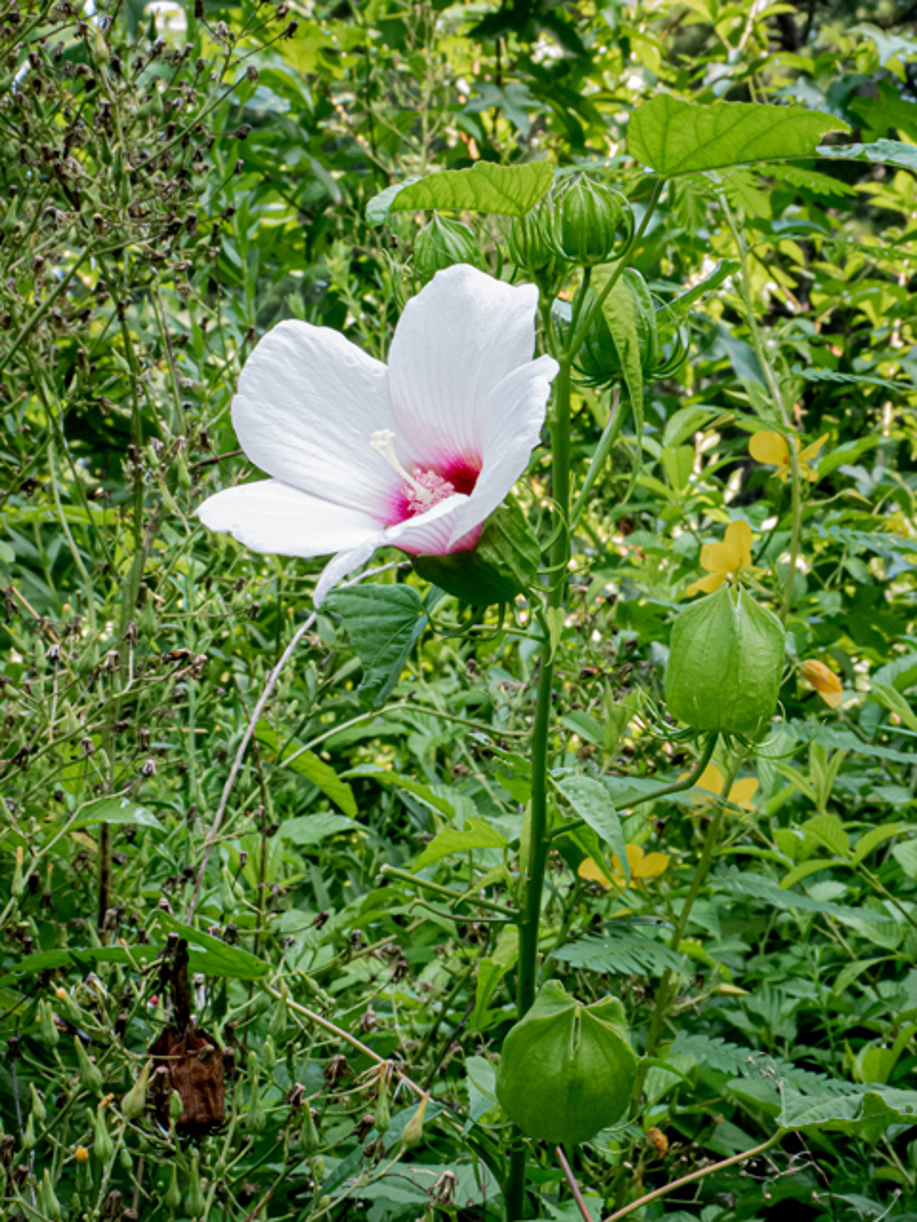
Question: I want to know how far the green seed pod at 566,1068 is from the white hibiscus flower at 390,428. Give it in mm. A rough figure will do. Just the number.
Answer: 197

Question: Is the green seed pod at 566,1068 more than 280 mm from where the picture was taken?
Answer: yes

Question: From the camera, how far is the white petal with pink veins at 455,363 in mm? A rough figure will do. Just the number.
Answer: 457

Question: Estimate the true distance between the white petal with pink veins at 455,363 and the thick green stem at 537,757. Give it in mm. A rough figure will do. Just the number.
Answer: 122

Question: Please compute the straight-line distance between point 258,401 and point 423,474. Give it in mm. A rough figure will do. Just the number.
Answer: 57

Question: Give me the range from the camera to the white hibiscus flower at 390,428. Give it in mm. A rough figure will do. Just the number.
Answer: 486

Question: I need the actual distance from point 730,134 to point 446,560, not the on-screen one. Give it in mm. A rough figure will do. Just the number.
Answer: 144

